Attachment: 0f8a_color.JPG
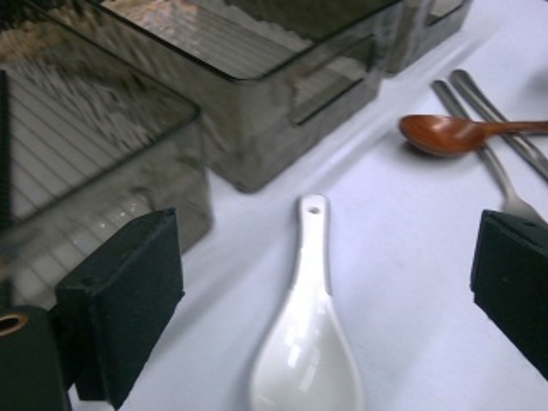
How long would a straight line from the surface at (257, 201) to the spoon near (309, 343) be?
91 mm.
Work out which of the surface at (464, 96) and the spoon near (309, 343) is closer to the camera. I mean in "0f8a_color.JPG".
The spoon near (309, 343).
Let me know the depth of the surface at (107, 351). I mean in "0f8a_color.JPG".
66 mm.
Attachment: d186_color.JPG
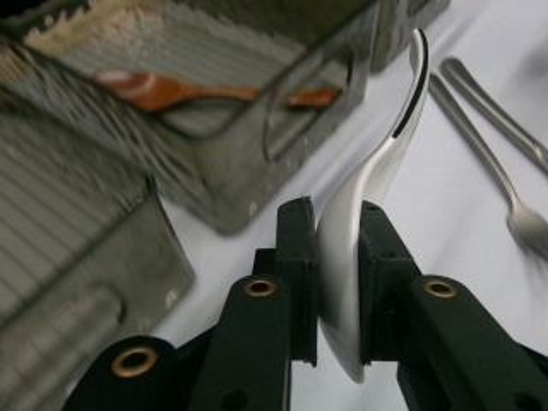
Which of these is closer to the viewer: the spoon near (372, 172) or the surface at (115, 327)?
The spoon near (372, 172).
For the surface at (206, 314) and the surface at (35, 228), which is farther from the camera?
The surface at (35, 228).
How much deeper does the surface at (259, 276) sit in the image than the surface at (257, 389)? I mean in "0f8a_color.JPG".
49 mm.
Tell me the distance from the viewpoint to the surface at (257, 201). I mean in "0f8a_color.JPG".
221 mm.
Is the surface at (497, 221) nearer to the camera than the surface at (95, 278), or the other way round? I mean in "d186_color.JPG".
The surface at (95, 278).
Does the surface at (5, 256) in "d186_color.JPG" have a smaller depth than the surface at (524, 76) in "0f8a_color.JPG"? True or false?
True.
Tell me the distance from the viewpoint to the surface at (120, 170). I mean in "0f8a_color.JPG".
131 mm.
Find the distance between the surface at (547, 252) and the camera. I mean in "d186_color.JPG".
189 mm.
